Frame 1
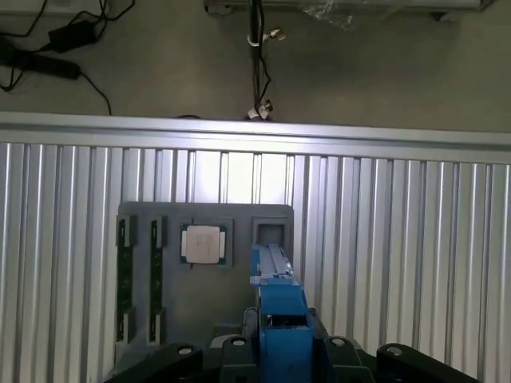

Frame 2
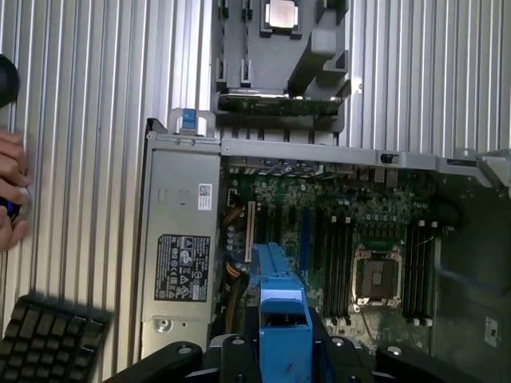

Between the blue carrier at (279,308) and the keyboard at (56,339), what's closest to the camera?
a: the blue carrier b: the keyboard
a
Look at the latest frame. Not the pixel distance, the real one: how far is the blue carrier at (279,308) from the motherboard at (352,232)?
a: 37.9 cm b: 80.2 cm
a
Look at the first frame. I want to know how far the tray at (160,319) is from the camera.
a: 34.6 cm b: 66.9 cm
a
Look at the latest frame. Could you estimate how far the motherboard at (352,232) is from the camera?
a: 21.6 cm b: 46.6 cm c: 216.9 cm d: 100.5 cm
b
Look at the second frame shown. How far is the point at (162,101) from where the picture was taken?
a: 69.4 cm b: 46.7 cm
b
